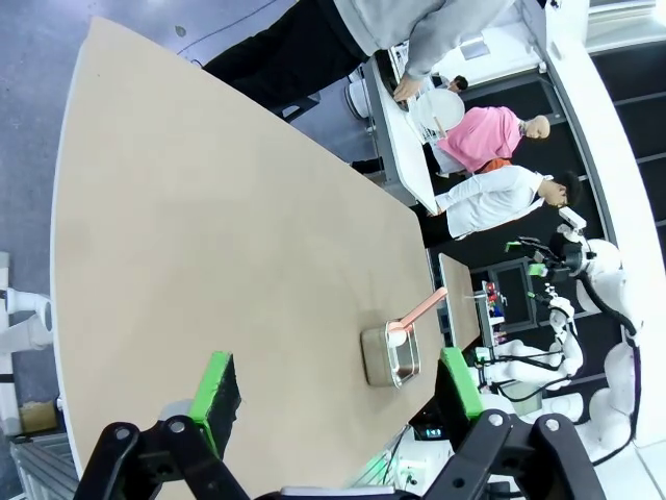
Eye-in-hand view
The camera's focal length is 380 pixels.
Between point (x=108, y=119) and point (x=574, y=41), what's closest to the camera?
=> Point (x=108, y=119) sits closer.
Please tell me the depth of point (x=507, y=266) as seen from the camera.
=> It's roughly 4.47 meters from the lens.
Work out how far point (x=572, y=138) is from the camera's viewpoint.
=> I'd say 3.79 meters.
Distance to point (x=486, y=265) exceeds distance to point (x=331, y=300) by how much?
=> 3.98 meters farther.
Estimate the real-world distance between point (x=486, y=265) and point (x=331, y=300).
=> approx 4.45 meters
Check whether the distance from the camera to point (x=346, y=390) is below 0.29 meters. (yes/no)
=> No.
